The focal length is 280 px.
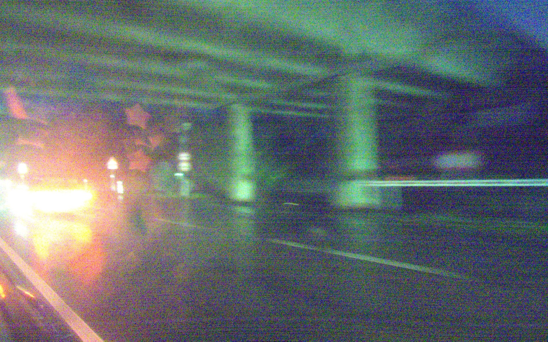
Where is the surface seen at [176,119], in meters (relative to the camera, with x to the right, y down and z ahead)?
(-10.62, -5.64, 32.53)

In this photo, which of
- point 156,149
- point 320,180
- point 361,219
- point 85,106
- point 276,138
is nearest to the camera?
point 361,219

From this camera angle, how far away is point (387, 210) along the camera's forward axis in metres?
9.77

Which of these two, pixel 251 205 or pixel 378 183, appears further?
pixel 251 205

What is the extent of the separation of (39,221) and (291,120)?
23.6 m

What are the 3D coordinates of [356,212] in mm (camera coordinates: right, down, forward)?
(2952, 1413, 9740)

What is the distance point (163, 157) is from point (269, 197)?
64.9 ft

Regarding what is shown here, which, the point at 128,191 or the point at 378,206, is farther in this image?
the point at 128,191

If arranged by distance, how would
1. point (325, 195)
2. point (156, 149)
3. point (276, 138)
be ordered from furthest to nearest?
point (156, 149) → point (276, 138) → point (325, 195)

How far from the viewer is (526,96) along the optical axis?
53.9 feet

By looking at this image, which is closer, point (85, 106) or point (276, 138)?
point (276, 138)

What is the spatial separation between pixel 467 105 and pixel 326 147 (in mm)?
9738

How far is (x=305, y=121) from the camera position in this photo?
28.9 metres

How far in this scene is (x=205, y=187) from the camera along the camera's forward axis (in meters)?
23.0

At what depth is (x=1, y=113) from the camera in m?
64.7

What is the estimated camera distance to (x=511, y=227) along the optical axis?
697 cm

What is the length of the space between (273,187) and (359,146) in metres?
10.6

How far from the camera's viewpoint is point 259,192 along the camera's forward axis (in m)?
20.0

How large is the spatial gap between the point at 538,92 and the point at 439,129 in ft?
17.7

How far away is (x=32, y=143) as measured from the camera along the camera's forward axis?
192 feet

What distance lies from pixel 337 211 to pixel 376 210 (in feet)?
4.60

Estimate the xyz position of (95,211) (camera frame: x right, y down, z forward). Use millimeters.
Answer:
(-5664, 1307, 9241)

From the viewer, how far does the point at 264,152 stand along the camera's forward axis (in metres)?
25.0
